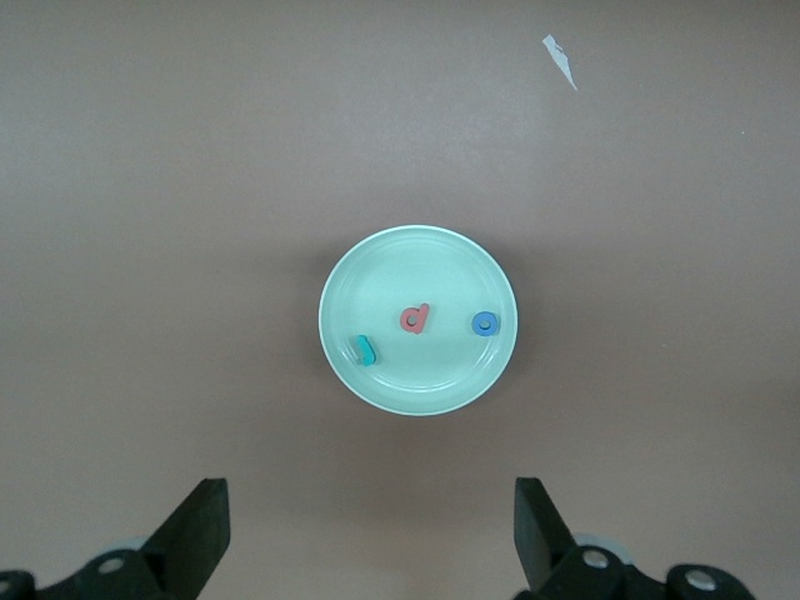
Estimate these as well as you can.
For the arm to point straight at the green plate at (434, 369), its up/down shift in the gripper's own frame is 35 mm down.
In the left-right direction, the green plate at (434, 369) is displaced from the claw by 42 mm to the right.
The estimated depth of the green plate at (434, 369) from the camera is 510 mm.
